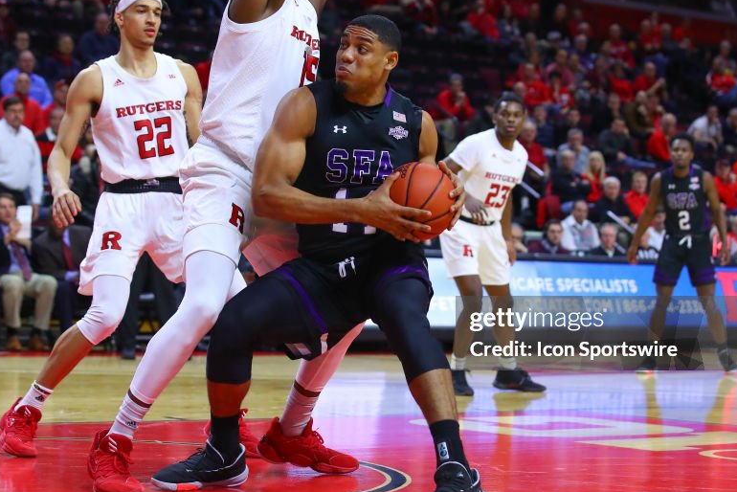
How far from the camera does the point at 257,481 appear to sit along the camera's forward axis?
466 centimetres

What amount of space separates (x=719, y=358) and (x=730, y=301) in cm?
231

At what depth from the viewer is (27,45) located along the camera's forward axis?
1409 centimetres

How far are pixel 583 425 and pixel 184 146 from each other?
9.59ft

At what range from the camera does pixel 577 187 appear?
15.7 m

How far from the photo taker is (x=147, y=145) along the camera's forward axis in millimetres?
5644

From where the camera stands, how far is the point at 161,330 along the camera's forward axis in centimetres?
451

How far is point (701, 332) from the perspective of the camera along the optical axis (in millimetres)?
12915

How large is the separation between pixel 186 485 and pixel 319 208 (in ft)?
3.80

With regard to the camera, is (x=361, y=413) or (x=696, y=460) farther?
(x=361, y=413)

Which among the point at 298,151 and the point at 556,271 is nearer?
the point at 298,151

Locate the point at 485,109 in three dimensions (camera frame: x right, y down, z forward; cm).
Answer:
(164, -191, 1623)

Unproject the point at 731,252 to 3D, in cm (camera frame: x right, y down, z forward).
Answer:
(484, 8, 1553)

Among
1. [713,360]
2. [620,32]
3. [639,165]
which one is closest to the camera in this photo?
[713,360]

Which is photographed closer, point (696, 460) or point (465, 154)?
point (696, 460)

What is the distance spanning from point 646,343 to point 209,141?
9.32m

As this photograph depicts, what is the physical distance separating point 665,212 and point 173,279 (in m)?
7.56

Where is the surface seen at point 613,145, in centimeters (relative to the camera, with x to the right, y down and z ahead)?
(385, -158, 1832)

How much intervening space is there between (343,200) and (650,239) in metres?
11.8

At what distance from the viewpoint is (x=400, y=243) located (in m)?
4.49

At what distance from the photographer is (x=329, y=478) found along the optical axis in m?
4.78

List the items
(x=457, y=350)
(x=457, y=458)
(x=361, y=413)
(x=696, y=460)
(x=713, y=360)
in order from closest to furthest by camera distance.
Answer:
(x=457, y=458) → (x=696, y=460) → (x=361, y=413) → (x=457, y=350) → (x=713, y=360)

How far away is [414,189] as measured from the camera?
13.8 ft
